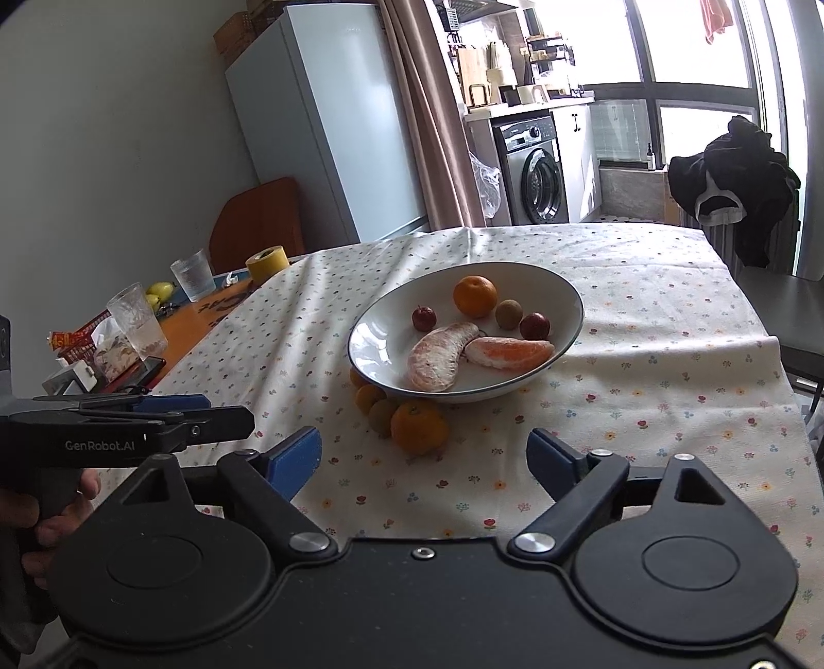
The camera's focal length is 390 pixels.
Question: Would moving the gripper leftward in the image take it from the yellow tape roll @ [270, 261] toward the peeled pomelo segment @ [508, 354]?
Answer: no

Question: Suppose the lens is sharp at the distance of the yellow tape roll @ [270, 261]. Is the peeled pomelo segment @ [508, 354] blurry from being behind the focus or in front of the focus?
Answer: in front of the focus

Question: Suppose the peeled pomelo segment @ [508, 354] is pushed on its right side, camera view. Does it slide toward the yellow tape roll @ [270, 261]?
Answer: yes

